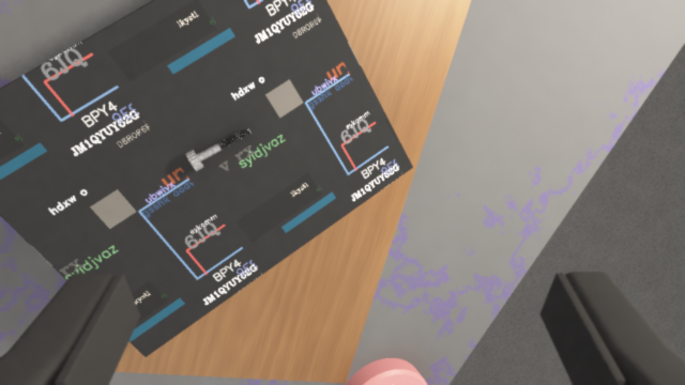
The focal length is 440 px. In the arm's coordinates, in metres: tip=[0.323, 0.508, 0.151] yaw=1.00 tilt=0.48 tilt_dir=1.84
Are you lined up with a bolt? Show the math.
Bolt: pixel (213, 150)
Spot straight below the gripper: (232, 144)
Error right in the image: about -0.012 m
Error up in the image: about -0.002 m
Image right, in the arm's axes = (cos(yaw), sin(yaw)) = (cos(1.00), sin(1.00)) = (0.540, 0.841)
Image up, in the arm's axes = (-sin(yaw), cos(yaw)) = (-0.841, 0.540)
Move = error right * image right + error up * image up = -0.012 * (0.540, 0.841) + (-0.002) * (-0.841, 0.540) = (-0.005, -0.011) m
Target = tip + move = (0.323, 0.508) + (-0.005, -0.011) = (0.318, 0.497) m
Distance to move = sqrt((-0.005)^2 + (-0.011)^2) = 0.012 m
Lined up (within 0.02 m)? 0.012 < 0.02, so yes
